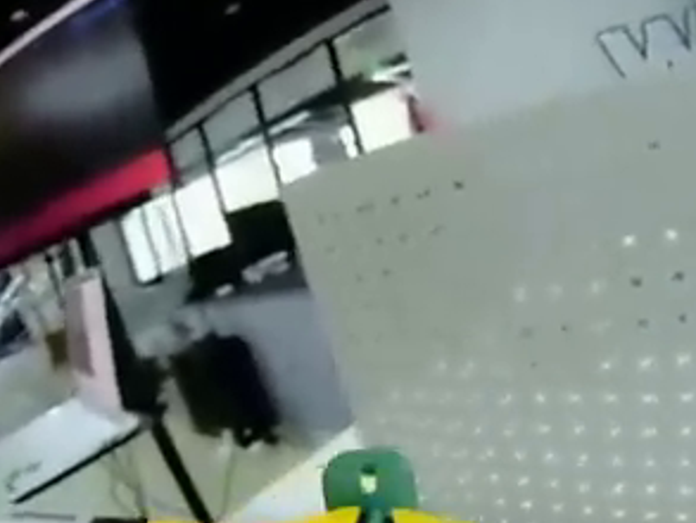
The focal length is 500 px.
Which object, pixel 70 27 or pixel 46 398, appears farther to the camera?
pixel 46 398

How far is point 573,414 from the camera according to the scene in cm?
30.9

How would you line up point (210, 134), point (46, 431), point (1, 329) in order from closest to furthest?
point (46, 431)
point (1, 329)
point (210, 134)

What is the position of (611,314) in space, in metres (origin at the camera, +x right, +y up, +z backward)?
(0.159, -0.032, -0.274)

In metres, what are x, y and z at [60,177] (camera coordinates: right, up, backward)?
(-0.429, 0.127, -0.656)

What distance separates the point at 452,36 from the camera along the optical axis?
104.40 inches

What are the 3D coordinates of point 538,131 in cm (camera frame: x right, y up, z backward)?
(11.0, 7.7, -27.4)

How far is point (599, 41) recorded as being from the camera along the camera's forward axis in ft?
7.32

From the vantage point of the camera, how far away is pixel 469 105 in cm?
272.1

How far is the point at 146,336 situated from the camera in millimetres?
4685

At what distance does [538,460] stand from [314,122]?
4.20 m

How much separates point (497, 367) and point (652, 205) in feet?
0.52

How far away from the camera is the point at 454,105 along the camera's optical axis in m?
2.76

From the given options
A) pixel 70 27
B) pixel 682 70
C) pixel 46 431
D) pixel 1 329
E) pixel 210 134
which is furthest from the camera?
pixel 210 134

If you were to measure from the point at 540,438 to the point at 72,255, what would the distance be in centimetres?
419.3

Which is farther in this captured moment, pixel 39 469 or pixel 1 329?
pixel 1 329

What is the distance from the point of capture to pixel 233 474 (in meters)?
2.44

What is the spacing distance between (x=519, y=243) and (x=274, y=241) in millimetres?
2794

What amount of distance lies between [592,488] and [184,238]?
16.938ft

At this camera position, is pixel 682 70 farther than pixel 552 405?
No

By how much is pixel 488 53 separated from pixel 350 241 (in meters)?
2.59

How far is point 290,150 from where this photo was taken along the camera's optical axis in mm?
4538

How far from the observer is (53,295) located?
160.74 inches
